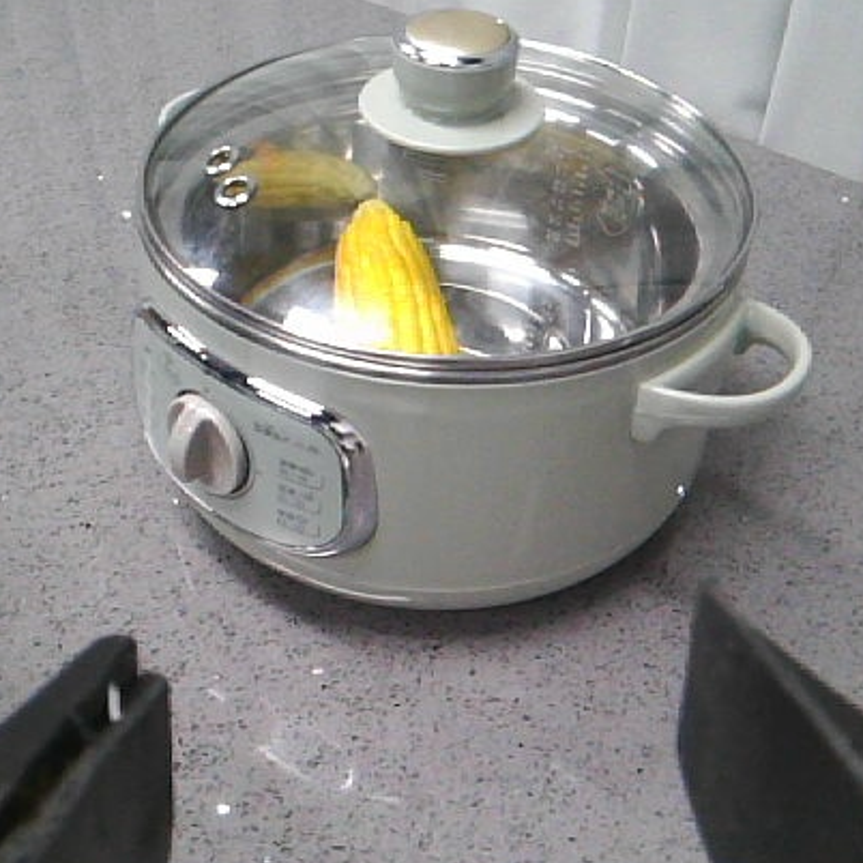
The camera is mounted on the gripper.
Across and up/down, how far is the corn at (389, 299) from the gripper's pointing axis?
9 millimetres left, 38 millimetres down
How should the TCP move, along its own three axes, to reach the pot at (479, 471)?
23 millimetres right, 72 millimetres down, 229 millimetres forward
